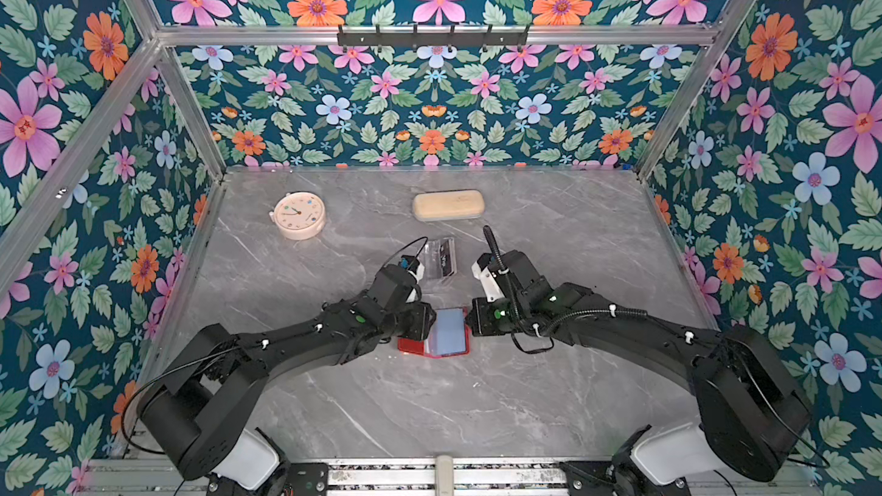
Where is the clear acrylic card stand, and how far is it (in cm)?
(440, 255), 99.8 cm
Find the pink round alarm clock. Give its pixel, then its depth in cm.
(298, 215), 110.5 cm
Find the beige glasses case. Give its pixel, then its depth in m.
(440, 204), 1.106 m
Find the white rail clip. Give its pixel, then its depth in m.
(444, 463), 0.744 m
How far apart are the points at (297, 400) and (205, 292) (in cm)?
34.3
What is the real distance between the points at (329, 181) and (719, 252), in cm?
94.9
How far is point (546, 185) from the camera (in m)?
1.202
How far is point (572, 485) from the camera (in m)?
0.753
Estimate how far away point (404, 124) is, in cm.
116.0
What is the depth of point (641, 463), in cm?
63.4
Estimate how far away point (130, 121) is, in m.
0.907
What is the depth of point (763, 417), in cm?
43.7
